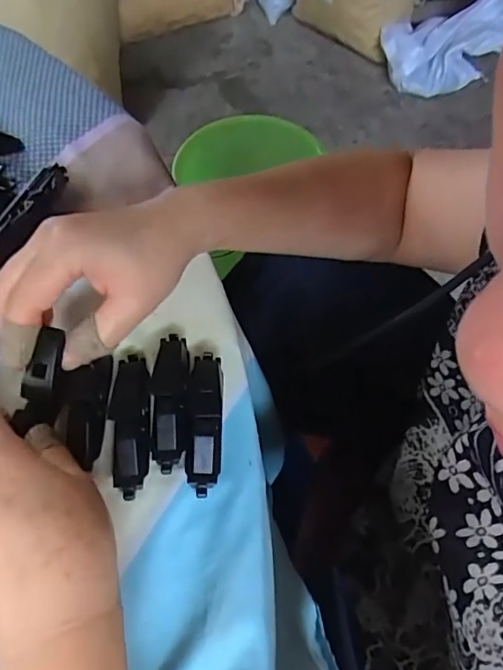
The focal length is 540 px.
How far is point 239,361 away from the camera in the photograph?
12.85 inches

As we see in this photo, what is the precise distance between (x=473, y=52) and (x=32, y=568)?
2.015 meters

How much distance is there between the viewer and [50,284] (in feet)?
0.885

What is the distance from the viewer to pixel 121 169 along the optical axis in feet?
1.302

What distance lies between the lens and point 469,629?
25.5 centimetres

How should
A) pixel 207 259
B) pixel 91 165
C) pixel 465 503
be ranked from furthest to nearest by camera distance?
pixel 91 165
pixel 207 259
pixel 465 503

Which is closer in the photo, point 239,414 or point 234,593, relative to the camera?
point 234,593

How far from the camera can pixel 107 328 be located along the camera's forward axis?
0.938 feet

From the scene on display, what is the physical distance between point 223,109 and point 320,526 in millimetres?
1589

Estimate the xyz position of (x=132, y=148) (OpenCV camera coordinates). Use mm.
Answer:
(-90, -141, 407)

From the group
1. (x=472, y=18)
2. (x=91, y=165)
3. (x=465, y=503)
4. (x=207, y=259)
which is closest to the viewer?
(x=465, y=503)

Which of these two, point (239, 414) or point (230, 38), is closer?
point (239, 414)

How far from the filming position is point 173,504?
0.926ft

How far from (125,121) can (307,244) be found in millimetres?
186

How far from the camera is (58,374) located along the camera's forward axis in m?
0.297

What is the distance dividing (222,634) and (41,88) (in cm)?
45.8

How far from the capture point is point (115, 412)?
0.981 ft

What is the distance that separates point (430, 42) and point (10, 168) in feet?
5.607

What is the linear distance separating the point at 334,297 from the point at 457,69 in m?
1.668

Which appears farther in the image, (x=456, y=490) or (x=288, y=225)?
(x=288, y=225)

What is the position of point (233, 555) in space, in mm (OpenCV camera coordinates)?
(-9, 109, 267)

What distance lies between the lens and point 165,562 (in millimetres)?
270

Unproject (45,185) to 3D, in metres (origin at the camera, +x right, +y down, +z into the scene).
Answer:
(-0.144, -0.105, 0.376)
